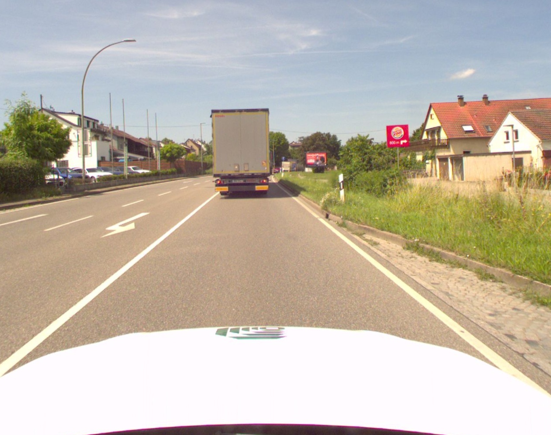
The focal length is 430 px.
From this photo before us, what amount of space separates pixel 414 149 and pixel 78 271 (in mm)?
56038

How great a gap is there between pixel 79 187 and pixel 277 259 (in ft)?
70.8

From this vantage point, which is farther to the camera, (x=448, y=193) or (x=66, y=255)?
(x=448, y=193)

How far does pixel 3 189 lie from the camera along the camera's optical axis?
18035 millimetres

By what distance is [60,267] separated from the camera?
6.38 metres

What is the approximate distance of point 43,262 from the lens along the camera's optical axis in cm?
684

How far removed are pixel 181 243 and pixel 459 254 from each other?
4902 mm

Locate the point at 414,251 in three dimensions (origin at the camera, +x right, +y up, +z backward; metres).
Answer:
(2.37, -0.55, -7.71)

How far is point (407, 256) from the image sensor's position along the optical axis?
293 inches

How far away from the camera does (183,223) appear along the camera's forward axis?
1131 centimetres

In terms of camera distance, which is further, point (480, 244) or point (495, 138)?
point (495, 138)

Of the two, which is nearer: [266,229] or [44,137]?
[266,229]

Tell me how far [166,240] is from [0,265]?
2986 mm

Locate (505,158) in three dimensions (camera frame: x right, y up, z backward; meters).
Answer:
(20.20, 5.36, -39.18)

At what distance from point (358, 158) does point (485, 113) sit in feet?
112

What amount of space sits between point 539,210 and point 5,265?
951 centimetres

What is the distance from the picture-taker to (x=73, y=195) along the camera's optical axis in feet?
69.4

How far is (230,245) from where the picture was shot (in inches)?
322

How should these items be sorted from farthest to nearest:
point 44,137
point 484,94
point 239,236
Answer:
point 484,94 → point 44,137 → point 239,236

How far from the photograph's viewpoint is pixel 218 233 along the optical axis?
9674 millimetres

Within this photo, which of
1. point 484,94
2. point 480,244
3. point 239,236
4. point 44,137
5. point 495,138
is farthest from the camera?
point 484,94

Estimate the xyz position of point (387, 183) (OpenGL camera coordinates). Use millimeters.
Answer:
(4478, 1432, -17782)

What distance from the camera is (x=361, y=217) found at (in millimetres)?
10170
